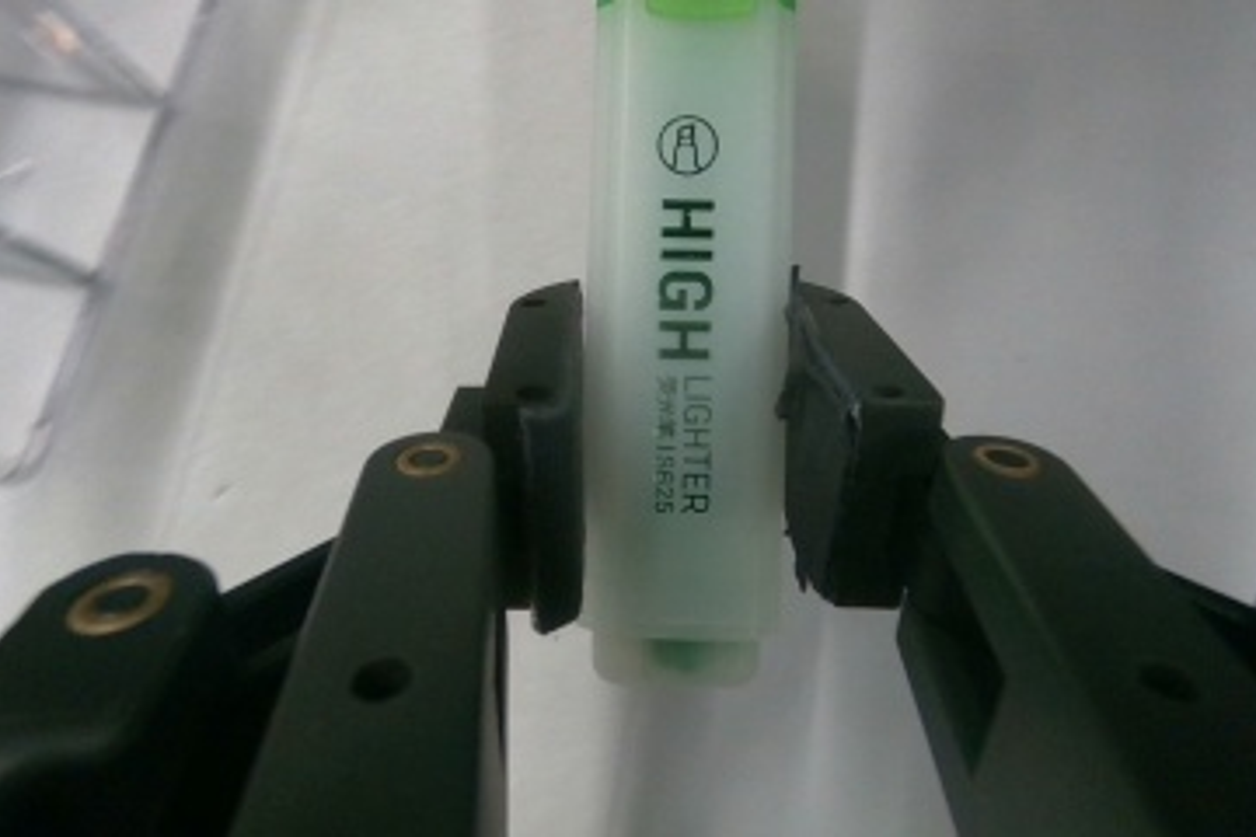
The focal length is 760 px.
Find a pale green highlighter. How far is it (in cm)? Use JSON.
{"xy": [689, 252], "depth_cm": 7.9}
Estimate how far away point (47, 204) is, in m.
0.160
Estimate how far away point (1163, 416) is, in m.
0.127
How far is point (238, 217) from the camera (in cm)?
15.5
